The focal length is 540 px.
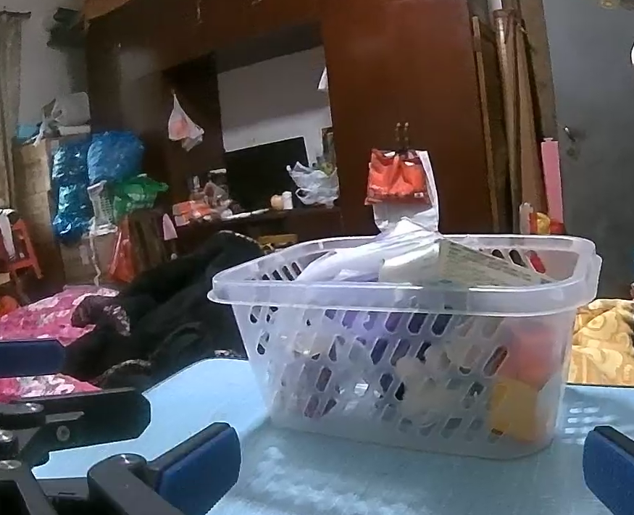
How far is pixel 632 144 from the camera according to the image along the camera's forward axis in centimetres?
230.6

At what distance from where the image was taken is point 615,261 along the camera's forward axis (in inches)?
95.67

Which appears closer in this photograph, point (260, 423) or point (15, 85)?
point (260, 423)

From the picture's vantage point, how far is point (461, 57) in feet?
7.765

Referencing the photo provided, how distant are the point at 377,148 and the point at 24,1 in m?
2.955

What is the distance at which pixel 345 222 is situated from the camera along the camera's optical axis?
9.212 feet

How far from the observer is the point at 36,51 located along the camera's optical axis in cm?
344.6

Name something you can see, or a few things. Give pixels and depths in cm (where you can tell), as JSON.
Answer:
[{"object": "light blue table", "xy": [406, 513], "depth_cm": 30.0}, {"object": "clear plastic basket", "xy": [413, 368]}]

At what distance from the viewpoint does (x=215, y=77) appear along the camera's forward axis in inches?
138.39

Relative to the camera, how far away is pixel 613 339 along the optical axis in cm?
105.8

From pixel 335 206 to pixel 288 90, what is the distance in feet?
3.158

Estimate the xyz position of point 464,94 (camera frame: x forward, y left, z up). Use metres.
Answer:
(2.397, -0.661, 0.774)

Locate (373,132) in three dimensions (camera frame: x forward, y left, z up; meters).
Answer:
(2.647, -0.267, 0.625)

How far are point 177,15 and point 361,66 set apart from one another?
1.308m

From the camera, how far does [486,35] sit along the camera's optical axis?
248.8 centimetres

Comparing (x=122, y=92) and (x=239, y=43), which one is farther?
(x=122, y=92)

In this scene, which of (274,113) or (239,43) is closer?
(239,43)

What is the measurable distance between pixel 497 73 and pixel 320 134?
3.757 ft
